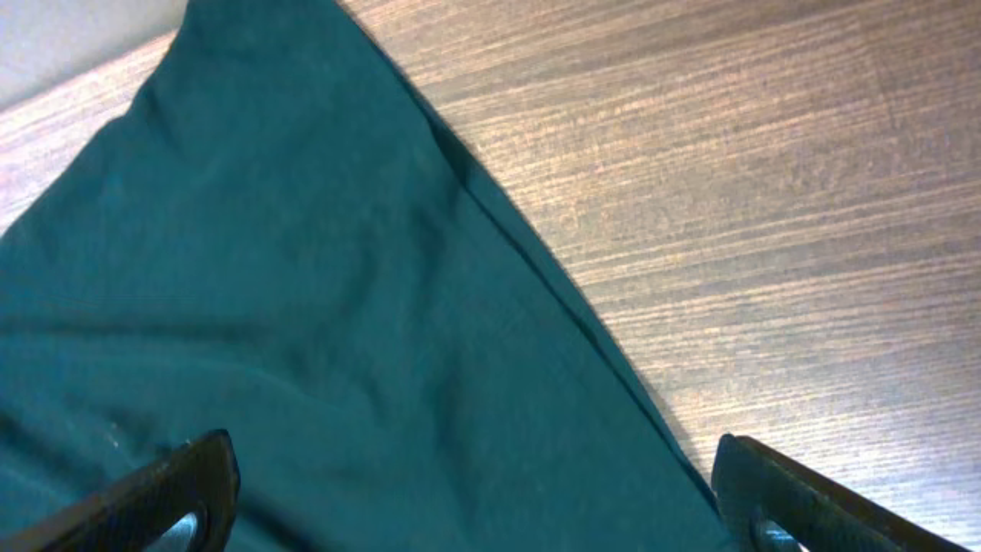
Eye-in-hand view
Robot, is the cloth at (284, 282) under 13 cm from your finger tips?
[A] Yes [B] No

B

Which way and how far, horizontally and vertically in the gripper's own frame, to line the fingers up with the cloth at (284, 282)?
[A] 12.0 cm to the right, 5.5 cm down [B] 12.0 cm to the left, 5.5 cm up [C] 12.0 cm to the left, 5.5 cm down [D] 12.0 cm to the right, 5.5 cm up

C

